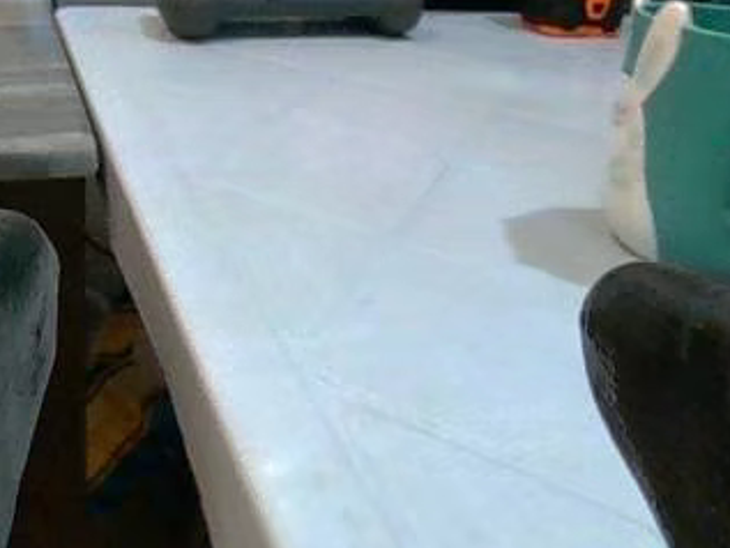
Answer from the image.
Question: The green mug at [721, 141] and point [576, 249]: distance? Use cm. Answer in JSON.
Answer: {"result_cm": 7.6}

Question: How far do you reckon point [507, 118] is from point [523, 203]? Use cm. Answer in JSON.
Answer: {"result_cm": 13.9}

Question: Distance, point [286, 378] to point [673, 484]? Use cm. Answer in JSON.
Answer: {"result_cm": 20.4}

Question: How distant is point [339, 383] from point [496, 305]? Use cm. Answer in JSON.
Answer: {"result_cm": 8.2}

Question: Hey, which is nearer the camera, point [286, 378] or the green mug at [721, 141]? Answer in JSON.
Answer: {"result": "point [286, 378]"}

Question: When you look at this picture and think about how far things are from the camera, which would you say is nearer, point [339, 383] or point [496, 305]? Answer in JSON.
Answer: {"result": "point [339, 383]"}

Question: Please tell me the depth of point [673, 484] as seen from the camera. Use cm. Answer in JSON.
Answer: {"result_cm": 9.1}

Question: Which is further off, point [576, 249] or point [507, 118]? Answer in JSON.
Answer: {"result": "point [507, 118]"}

